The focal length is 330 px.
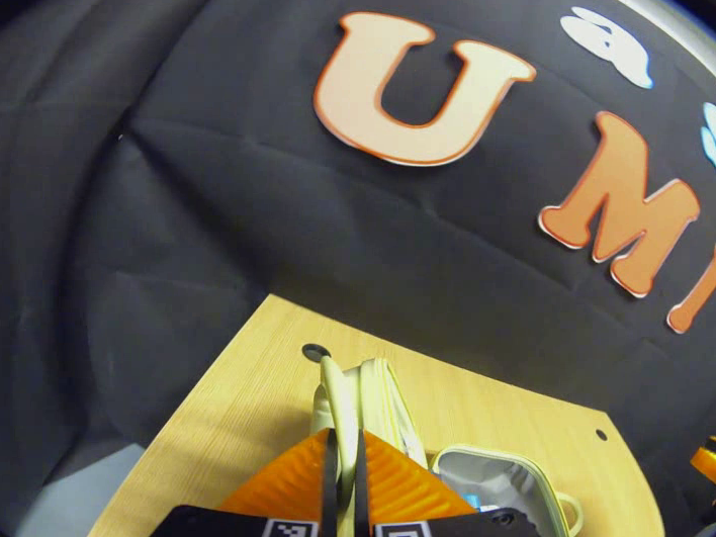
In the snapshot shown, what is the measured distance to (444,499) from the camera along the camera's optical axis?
7.4 centimetres

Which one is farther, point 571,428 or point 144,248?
point 571,428

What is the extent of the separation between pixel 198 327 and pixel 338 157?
537 millimetres

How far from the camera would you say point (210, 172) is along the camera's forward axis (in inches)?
22.01

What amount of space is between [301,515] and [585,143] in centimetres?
69.5

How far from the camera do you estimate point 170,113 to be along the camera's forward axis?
48.3cm

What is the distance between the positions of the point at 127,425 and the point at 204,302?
1.861ft

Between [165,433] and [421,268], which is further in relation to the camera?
[421,268]

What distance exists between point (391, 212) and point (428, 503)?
0.55 meters

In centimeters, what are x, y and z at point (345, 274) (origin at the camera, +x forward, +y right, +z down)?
(65.2, -2.5, 1.4)

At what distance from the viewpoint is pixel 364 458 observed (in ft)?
0.34

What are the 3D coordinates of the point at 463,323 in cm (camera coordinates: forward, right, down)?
(67.9, 23.5, 13.4)

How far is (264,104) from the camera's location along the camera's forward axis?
50.6cm

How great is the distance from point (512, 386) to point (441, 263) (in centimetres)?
53.6

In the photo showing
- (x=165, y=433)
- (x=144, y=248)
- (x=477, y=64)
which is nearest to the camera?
(x=165, y=433)

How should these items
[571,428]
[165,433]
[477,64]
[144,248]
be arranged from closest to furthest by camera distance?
[165,433] → [477,64] → [144,248] → [571,428]

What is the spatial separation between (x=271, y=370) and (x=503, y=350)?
539 mm

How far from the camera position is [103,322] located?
604 mm

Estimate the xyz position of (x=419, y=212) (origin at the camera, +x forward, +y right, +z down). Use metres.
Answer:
(0.574, 0.111, -0.116)

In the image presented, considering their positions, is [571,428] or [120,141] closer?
[120,141]

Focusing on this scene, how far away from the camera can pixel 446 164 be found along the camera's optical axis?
0.53 meters

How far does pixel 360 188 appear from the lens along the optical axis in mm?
564

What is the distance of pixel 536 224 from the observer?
54.8cm
